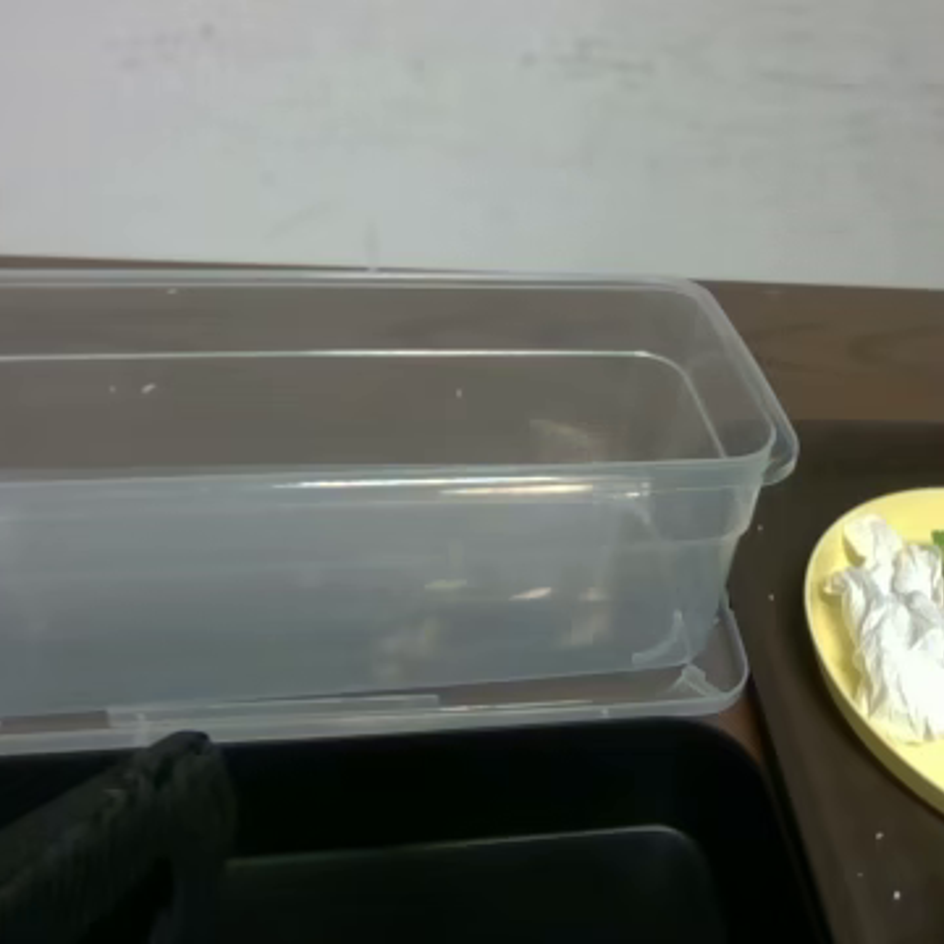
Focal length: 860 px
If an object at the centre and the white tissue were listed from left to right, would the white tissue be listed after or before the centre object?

After

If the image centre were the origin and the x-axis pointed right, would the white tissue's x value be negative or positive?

Positive

